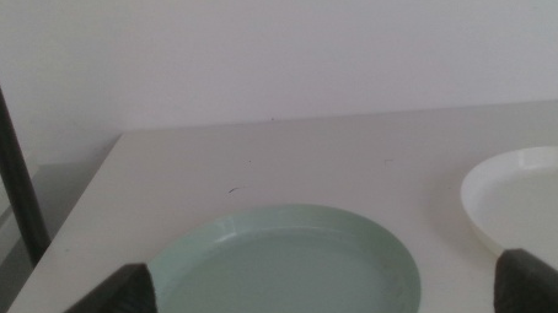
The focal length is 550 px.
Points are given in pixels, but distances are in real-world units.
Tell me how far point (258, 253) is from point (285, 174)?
126 millimetres

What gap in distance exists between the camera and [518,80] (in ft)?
2.051

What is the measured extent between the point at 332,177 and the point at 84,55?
309 millimetres

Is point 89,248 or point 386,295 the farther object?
point 89,248

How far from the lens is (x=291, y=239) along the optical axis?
17.12 inches

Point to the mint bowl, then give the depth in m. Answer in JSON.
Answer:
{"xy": [286, 290], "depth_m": 0.381}

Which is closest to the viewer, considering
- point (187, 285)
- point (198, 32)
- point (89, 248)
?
point (187, 285)

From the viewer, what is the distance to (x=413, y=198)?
476mm

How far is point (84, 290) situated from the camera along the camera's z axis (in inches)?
15.97

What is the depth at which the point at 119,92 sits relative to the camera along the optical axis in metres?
0.646

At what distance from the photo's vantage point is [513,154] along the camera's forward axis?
0.498 meters

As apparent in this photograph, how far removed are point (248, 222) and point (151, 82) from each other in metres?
0.261

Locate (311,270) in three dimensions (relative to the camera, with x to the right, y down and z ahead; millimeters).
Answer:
(23, 82, 398)

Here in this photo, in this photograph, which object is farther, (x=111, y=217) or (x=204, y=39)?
(x=204, y=39)

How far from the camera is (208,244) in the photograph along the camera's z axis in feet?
1.434

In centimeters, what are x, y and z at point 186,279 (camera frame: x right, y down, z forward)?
(-6.6, 8.8, 40.5)

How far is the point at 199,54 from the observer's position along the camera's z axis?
2.048ft

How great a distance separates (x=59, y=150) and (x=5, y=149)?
258 millimetres
